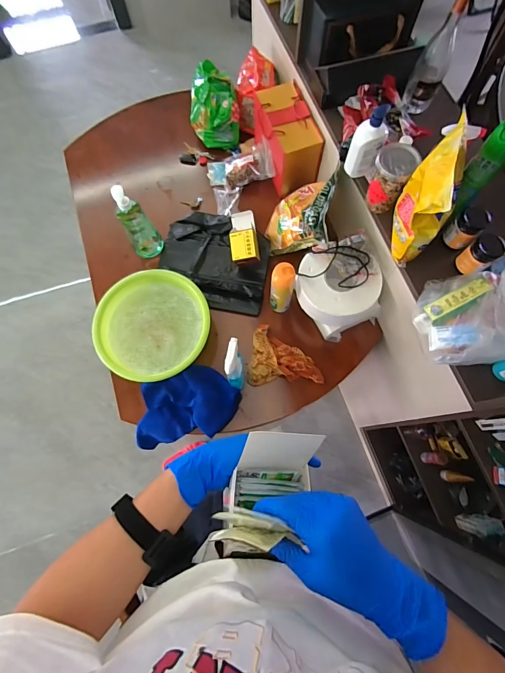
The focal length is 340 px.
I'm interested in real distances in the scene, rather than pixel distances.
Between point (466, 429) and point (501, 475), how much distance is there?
117 millimetres

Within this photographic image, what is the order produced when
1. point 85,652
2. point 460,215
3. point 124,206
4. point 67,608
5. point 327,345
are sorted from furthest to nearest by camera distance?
point 327,345 > point 124,206 > point 460,215 > point 67,608 > point 85,652

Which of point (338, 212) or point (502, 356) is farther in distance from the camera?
point (338, 212)

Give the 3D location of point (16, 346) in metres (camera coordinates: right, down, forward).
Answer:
(-1.208, 0.050, 1.753)

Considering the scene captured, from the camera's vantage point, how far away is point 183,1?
2055 millimetres

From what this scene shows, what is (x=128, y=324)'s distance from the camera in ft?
3.336

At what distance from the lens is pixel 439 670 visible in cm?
27.2

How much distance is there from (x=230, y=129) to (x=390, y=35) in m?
0.536

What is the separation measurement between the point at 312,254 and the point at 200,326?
0.381 metres

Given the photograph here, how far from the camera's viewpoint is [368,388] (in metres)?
1.361

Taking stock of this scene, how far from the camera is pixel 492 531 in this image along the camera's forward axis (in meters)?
0.963

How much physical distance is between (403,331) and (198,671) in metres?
0.894

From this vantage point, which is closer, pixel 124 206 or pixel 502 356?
pixel 502 356

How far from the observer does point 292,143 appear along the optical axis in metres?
1.024

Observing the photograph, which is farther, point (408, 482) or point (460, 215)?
point (408, 482)

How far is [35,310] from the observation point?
1763 millimetres

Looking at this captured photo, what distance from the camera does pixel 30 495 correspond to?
1.567m

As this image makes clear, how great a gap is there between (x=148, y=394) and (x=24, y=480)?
3.575 ft

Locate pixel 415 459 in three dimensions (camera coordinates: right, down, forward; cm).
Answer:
(56.1, 42.3, 118.0)

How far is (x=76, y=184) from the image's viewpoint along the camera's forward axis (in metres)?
1.250

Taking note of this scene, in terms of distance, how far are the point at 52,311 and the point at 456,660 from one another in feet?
6.304

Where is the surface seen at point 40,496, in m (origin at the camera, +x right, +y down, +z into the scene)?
(-0.968, 0.729, 1.566)

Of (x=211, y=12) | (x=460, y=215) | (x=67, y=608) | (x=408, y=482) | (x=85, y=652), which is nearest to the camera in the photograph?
(x=85, y=652)
